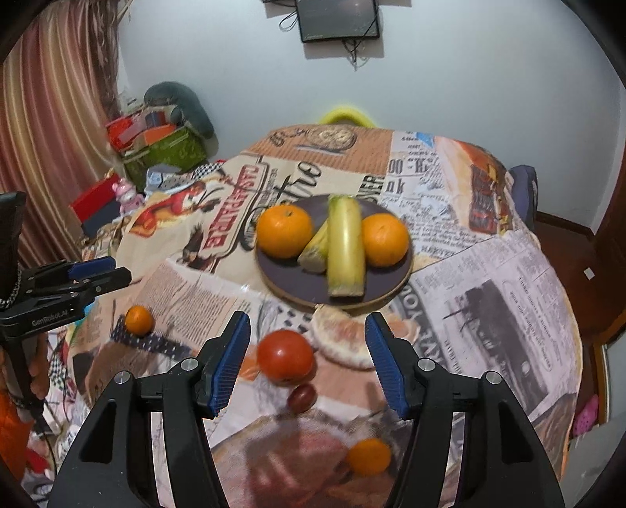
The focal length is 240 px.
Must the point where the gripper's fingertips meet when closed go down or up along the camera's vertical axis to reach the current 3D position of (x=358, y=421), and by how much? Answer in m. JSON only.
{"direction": "down", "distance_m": 0.101}

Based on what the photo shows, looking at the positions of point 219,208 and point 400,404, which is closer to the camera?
point 400,404

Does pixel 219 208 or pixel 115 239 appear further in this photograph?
pixel 115 239

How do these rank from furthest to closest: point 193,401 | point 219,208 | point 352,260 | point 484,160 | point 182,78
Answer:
point 182,78
point 484,160
point 219,208
point 352,260
point 193,401

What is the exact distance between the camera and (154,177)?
62.1 centimetres

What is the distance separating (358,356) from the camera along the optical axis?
193 millimetres

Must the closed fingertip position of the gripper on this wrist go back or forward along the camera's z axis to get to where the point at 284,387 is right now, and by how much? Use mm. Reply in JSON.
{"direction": "forward", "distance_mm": 64}

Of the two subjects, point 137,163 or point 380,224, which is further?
point 137,163

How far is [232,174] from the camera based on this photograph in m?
0.462

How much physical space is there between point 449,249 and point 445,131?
115.3 cm

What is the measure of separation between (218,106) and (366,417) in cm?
168.5

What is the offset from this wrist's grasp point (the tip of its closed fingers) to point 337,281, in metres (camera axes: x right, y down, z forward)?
(0.029, -0.016, 0.096)

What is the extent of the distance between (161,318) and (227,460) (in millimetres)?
187

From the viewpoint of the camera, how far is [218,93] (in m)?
1.196

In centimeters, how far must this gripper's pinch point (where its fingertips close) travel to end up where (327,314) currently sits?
9.1

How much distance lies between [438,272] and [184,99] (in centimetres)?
162.4

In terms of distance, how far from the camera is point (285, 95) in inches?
45.07

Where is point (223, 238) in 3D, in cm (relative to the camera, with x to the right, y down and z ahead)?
(-11.7, -2.9, 32.8)

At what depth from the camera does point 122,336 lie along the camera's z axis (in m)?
0.239

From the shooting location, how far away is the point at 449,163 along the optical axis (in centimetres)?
40.2

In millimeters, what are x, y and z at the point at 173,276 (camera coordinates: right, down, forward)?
(-184, 25, 301)

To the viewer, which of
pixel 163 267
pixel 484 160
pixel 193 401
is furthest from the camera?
pixel 484 160

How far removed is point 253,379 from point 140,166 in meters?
1.580

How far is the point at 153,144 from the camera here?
1.102 m

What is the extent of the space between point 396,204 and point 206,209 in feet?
1.053

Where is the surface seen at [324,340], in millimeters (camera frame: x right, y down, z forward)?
(16, 70, 201)

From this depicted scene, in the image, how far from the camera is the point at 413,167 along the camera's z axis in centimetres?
43.9
